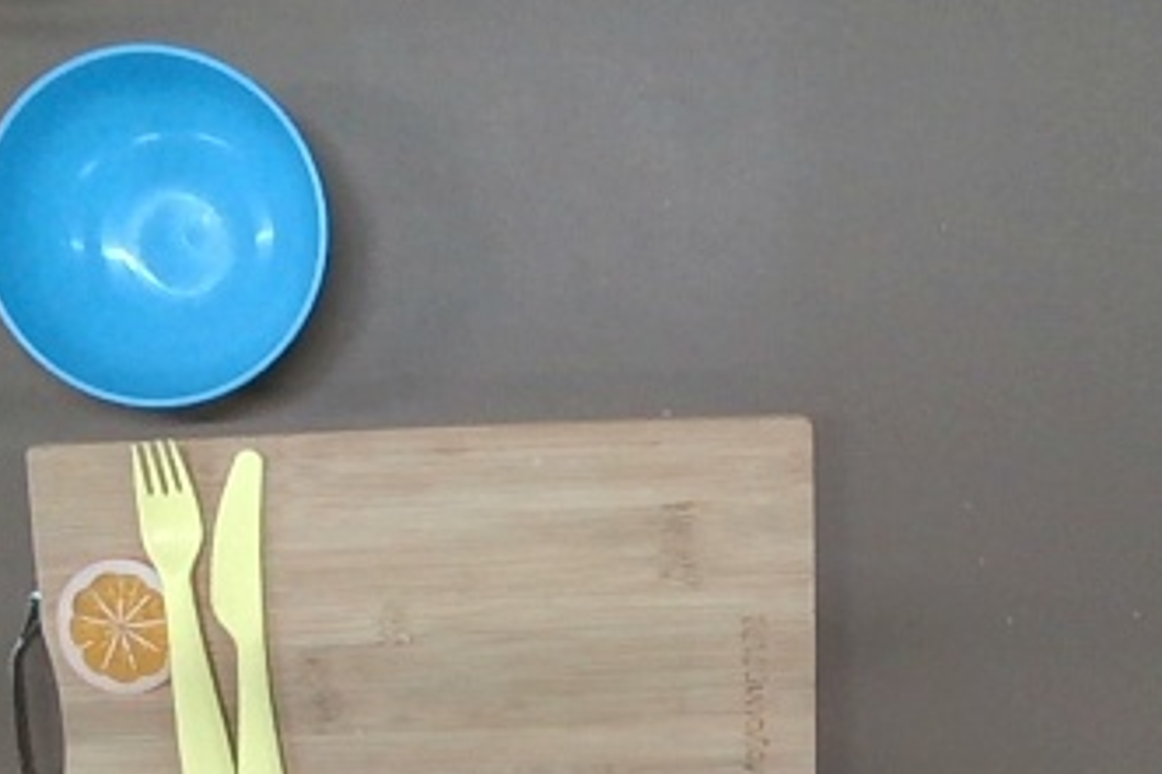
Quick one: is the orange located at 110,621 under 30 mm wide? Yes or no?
No
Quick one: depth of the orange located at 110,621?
About 22.6 in.
